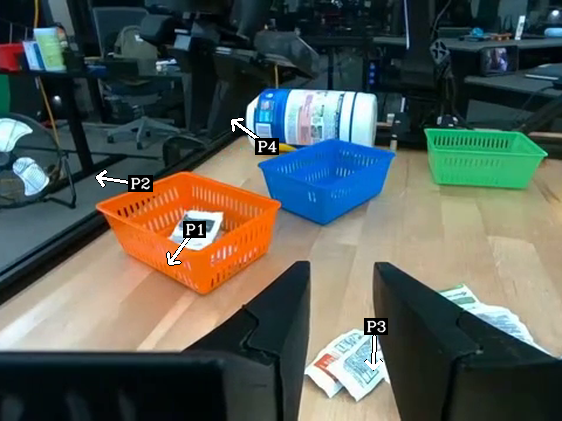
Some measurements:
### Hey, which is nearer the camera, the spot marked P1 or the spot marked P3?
The spot marked P3 sits closer.

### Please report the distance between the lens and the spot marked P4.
The depth is 36.4 cm.

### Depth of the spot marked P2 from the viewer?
Estimated at 243.0 cm.

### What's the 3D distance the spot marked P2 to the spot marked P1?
Straight line: 233.4 cm.

